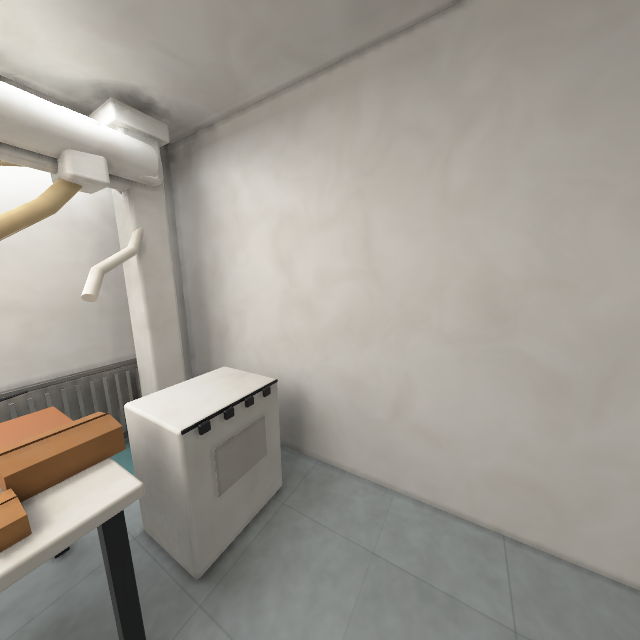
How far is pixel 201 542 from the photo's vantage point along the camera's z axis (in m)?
1.217

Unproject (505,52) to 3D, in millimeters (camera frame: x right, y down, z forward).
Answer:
(815, -1175, 1106)

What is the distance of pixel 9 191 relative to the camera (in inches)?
62.36

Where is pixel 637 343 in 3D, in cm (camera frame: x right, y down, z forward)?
(131.3, 9.7, 104.1)

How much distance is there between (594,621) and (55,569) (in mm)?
2510

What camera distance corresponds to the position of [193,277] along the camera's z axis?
247.3 centimetres

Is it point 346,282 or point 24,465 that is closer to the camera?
point 24,465

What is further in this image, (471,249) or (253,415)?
(253,415)

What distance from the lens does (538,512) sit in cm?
131.1

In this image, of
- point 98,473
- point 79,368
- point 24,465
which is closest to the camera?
point 24,465

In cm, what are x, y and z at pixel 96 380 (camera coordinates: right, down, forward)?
(-178.1, 48.2, 200.6)

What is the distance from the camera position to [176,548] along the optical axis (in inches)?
50.11

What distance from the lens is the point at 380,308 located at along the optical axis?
1569mm

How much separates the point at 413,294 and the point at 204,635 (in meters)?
1.817

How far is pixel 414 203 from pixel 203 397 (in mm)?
1577

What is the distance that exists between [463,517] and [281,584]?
1092mm

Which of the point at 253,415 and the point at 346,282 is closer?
the point at 253,415

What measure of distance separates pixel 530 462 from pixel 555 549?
0.470 meters

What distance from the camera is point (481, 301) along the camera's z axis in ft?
4.245

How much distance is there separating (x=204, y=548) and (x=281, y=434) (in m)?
0.991

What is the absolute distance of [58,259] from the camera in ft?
5.885

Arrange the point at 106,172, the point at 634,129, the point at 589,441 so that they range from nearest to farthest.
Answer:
1. the point at 634,129
2. the point at 589,441
3. the point at 106,172

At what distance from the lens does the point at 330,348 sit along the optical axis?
1.800 m
